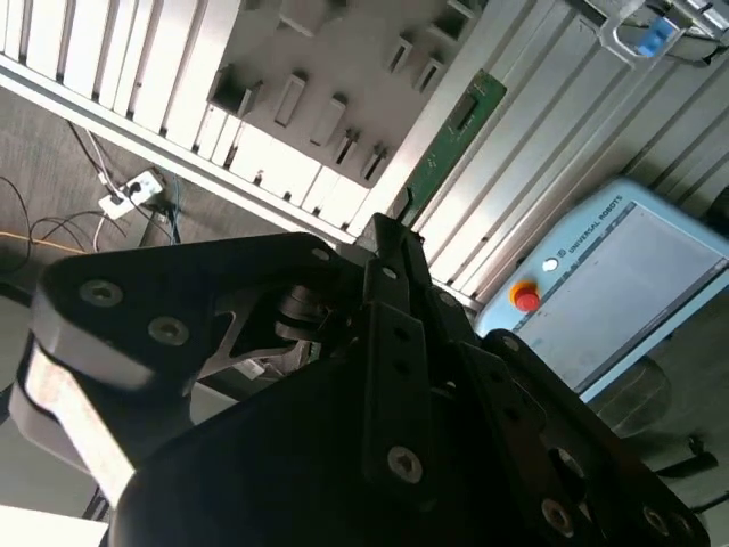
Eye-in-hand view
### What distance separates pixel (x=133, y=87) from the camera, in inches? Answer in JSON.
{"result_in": 19.5}

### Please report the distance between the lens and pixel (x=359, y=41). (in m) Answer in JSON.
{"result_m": 0.446}

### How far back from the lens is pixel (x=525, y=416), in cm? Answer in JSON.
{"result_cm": 8.6}

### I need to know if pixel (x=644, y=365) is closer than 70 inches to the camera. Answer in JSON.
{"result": true}

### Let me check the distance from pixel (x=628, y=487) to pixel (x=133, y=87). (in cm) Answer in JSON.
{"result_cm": 56.7}

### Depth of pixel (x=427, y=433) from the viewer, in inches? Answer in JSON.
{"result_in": 2.9}

